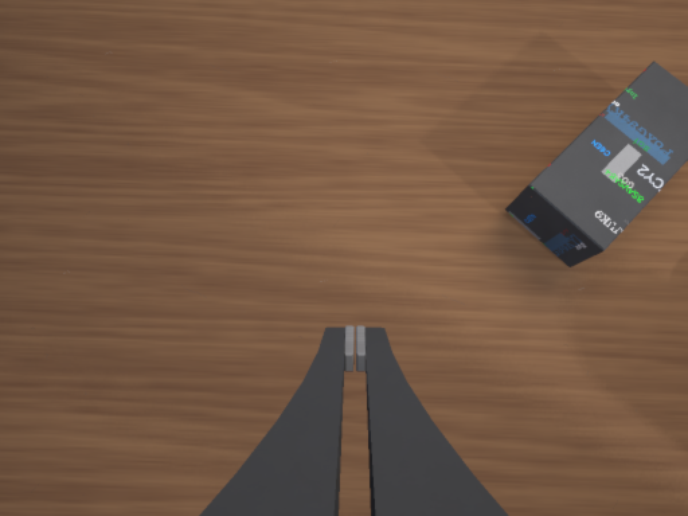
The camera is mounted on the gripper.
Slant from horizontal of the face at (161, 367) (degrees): 0
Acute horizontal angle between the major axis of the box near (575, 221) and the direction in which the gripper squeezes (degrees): 44
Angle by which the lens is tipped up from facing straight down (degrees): 15
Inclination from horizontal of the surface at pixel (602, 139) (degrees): 0
